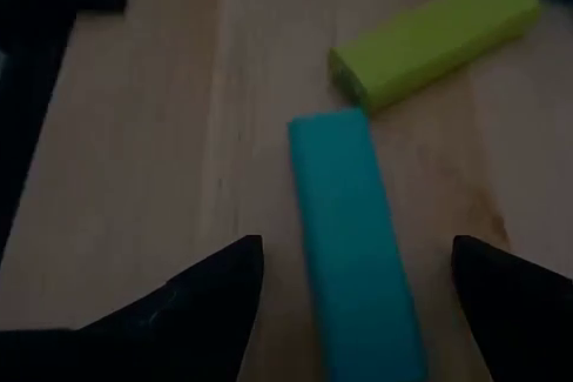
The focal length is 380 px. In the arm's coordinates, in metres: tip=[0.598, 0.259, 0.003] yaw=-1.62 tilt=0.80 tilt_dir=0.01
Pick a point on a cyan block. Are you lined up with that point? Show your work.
Cyan block: at (355, 248)
Going straight down, the gripper lands at: (360, 249)
Offset right in the image ≈ -0.002 m
Offset up in the image ≈ -0.003 m
Image right, in the arm's axes = (cos(yaw), sin(yaw)) = (cos(-1.62), sin(-1.62)) = (-0.049, -0.999)
Image up, in the arm's axes = (-sin(yaw), cos(yaw)) = (0.999, -0.049)
Move = offset right × image right + offset up × image up = -0.002 × (-0.049, -0.999) + (-0.003) × (0.999, -0.049) = (-0.003, 0.002) m
Target = tip + move = (0.598, 0.259) + (-0.003, 0.002) = (0.595, 0.261) m
Length of the move = √((-0.003)² + 0.002²) = 0.004 m
Lined up (within 0.02 m)? 0.004 < 0.02, so yes
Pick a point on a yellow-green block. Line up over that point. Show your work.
Yellow-green block: at (437, 38)
Going straight down, the gripper lands at: (360, 249)
Offset right in the image ≈ 0.028 m
Offset up in the image ≈ 0.068 m
Image right, in the arm's axes = (cos(yaw), sin(yaw)) = (cos(-1.62), sin(-1.62)) = (-0.049, -0.999)
Image up, in the arm's axes = (-sin(yaw), cos(yaw)) = (0.999, -0.049)
Move = offset right × image right + offset up × image up = 0.028 × (-0.049, -0.999) + 0.068 × (0.999, -0.049) = (0.067, -0.031) m
Target = tip + move = (0.598, 0.259) + (0.067, -0.031) = (0.665, 0.228) m
Length of the move = √(0.067² + (-0.031)²) = 0.074 m
Lined up to begin with (within 0.02 m)? 0.074 ≥ 0.02, so no
